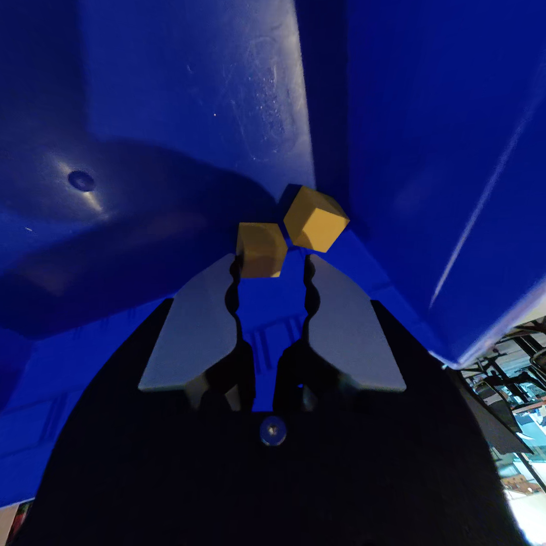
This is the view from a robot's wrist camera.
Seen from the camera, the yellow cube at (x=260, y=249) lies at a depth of thirteen centimetres.
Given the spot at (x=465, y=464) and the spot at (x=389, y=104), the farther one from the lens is the spot at (x=389, y=104).
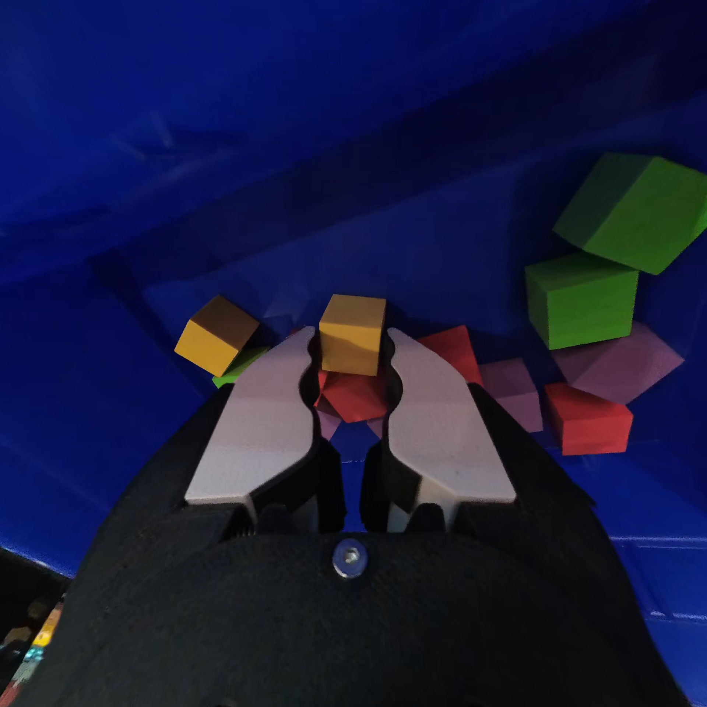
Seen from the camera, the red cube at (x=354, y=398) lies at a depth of fourteen centimetres.
